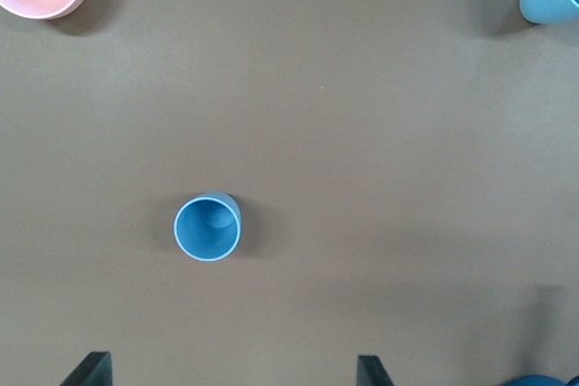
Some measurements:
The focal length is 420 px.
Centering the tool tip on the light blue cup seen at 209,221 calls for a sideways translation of 0.065 metres to the left.
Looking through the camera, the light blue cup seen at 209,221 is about 0.599 metres away.
